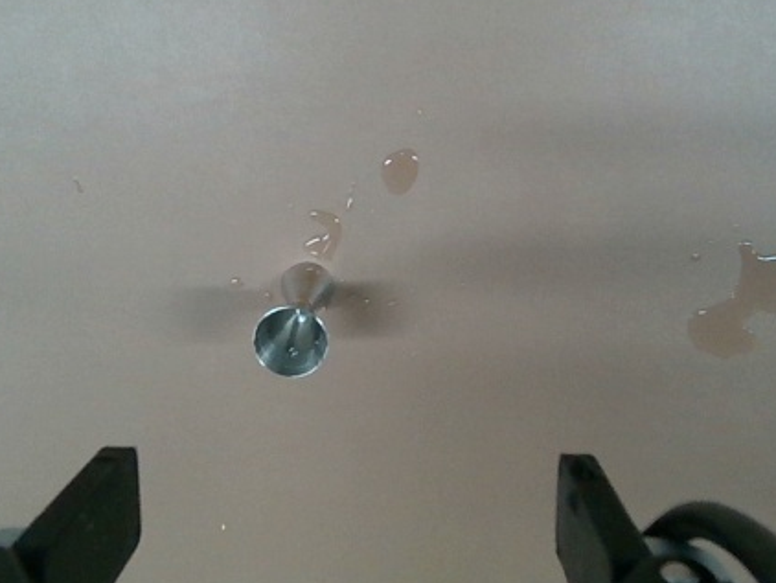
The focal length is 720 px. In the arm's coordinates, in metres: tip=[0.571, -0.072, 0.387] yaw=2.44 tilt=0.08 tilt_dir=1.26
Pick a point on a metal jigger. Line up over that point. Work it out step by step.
Metal jigger: at (291, 331)
Going straight down, the gripper lands at: (364, 216)
Gap right in the picture ≈ -0.048 m
Gap up in the picture ≈ -0.059 m
Picture right, in the arm's axes = (cos(yaw), sin(yaw)) = (cos(2.44), sin(2.44)) = (-0.764, 0.645)
Picture up, in the arm's axes = (-sin(yaw), cos(yaw)) = (-0.645, -0.764)
Move = gap right × picture right + gap up × picture up = -0.048 × (-0.764, 0.645) + (-0.059) × (-0.645, -0.764) = (0.075, 0.014) m
Goal = tip + move = (0.571, -0.072) + (0.075, 0.014) = (0.646, -0.058) m
Length of the move = √(0.075² + 0.014²) = 0.076 m
Lined up before the move (within 0.02 m)? 0.076 ≥ 0.02, so no
